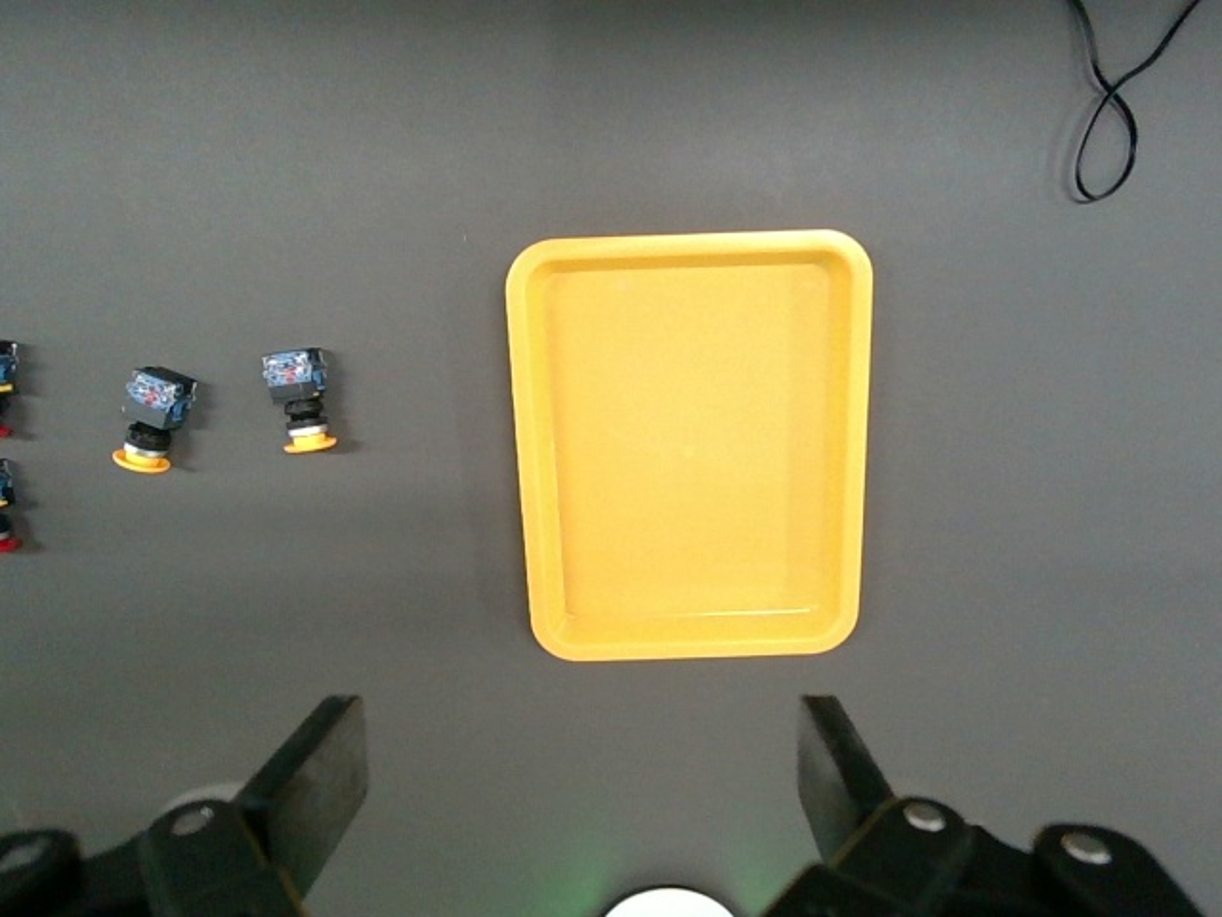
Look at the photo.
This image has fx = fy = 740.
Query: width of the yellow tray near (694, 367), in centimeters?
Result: 26.3
